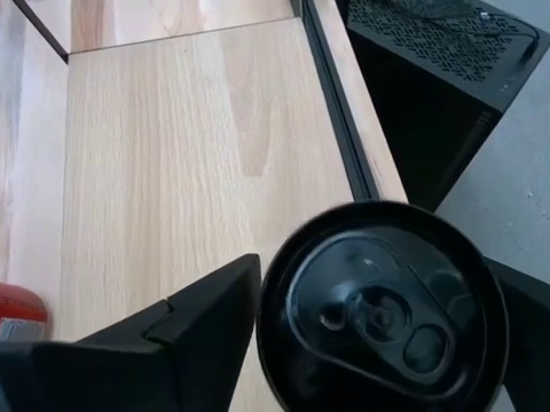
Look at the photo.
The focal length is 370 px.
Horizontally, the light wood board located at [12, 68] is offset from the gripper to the left.
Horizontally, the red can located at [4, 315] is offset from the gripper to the left.
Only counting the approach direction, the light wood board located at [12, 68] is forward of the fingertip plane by 28.2 centimetres.
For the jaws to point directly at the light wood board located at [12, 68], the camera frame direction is up.
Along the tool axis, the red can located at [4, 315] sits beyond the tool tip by 8.7 centimetres.
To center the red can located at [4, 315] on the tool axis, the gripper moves 20.7 centimetres to the left and 8.2 centimetres down.
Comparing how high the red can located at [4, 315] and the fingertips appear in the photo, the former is lower.
